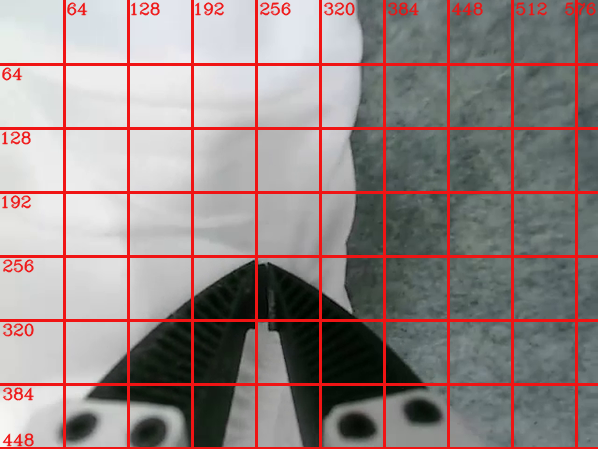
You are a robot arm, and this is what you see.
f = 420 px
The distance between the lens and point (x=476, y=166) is 4.3 in.
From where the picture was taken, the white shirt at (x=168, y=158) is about 4.6 in away.
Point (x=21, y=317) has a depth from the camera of 5.5 in.
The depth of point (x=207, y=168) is 4.7 in.
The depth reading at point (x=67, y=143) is 4.5 in.
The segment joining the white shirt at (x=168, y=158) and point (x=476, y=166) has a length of 3.2 in.
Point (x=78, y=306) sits 5.4 in from the camera.
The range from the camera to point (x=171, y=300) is 5.5 in.
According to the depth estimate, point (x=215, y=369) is 3.6 in from the camera.
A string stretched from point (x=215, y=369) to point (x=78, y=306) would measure 2.8 in.
